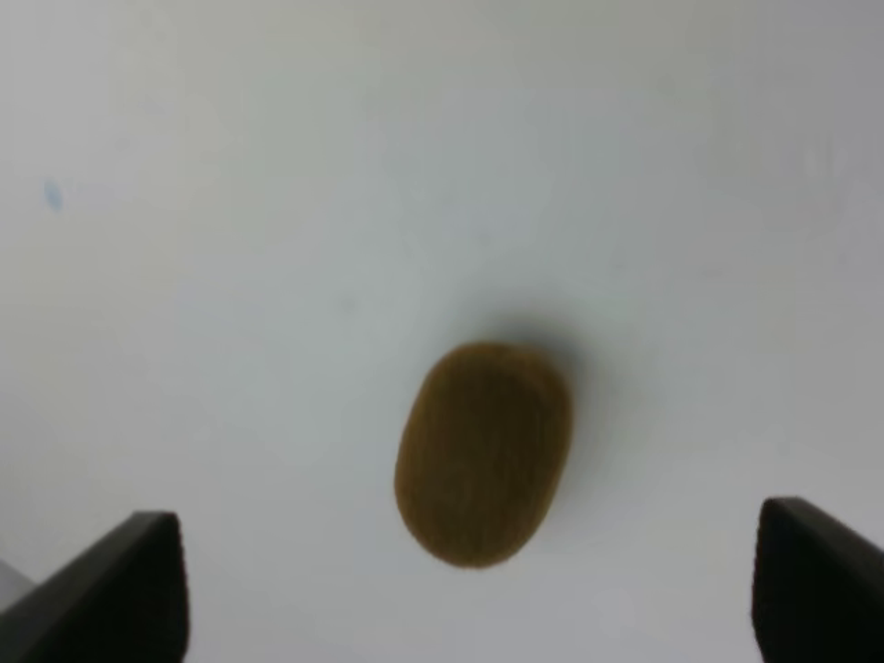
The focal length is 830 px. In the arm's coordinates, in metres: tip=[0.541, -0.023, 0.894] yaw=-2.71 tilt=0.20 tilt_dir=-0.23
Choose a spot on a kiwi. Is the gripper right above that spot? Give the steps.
Kiwi: at (484, 453)
Where the gripper would land: (533, 289)
Gap right in the picture ≈ -0.011 m
Gap up in the picture ≈ -0.038 m
Picture right, in the arm's axes = (cos(yaw), sin(yaw)) = (cos(-2.71), sin(-2.71)) = (-0.908, -0.418)
Picture up, in the arm's axes = (-sin(yaw), cos(yaw)) = (0.418, -0.908)
Move = gap right × picture right + gap up × picture up = -0.011 × (-0.908, -0.418) + (-0.038) × (0.418, -0.908) = (-0.006, 0.039) m
Goal = tip + move = (0.541, -0.023) + (-0.006, 0.039) = (0.535, 0.016) m
Distance to move = √((-0.006)² + 0.039²) = 0.039 m
Lined up (within 0.02 m)? 0.039 ≥ 0.02, so no
